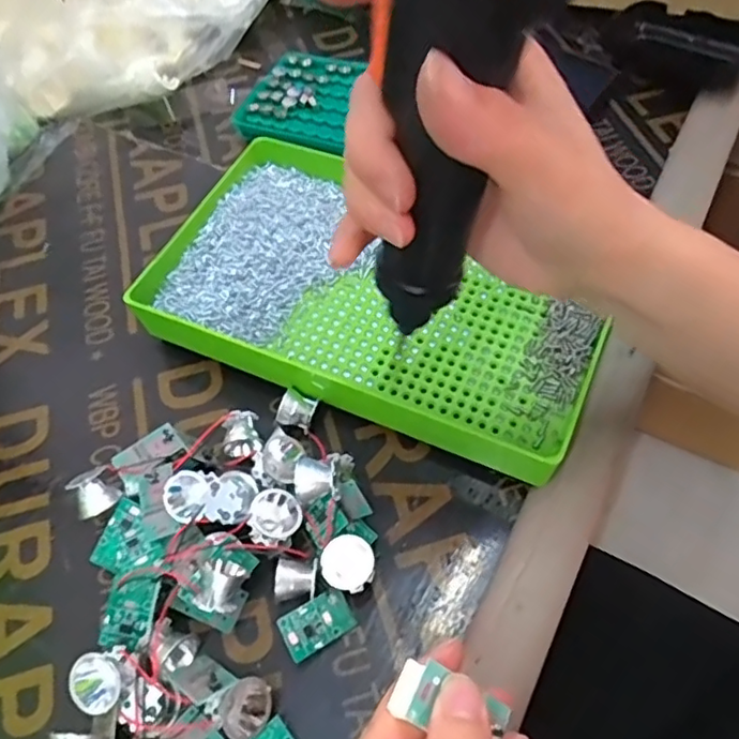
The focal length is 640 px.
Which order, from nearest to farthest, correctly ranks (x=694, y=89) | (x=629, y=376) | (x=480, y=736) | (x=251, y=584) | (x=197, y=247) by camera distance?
(x=480, y=736) → (x=251, y=584) → (x=629, y=376) → (x=197, y=247) → (x=694, y=89)

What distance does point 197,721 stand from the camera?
26.0 cm

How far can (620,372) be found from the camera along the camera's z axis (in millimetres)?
332

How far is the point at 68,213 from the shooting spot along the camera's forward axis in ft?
1.466

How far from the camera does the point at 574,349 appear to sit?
0.336 meters

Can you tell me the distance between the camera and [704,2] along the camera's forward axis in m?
0.492

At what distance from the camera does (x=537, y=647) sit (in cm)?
27.1

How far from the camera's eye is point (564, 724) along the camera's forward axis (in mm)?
393

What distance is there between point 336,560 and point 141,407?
0.150 m

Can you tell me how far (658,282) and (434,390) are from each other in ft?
0.429

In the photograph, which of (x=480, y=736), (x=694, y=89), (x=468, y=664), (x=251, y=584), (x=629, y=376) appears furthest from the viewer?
(x=694, y=89)

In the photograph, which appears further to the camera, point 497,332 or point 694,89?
point 694,89

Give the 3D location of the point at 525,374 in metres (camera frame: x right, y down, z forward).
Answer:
(0.082, 0.003, 0.338)

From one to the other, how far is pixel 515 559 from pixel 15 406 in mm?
283

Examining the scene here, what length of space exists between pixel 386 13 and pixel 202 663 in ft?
0.855

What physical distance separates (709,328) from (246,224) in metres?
0.259

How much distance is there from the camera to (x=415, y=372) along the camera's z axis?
1.133 feet

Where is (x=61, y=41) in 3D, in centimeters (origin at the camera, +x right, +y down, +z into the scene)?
(-23.4, -24.9, 49.0)

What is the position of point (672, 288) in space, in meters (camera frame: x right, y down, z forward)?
(0.114, -0.030, 0.242)

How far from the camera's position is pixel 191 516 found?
28.8 cm

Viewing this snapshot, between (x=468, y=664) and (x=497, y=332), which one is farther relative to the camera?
(x=497, y=332)

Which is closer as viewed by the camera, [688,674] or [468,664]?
[468,664]

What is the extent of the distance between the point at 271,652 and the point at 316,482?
78mm
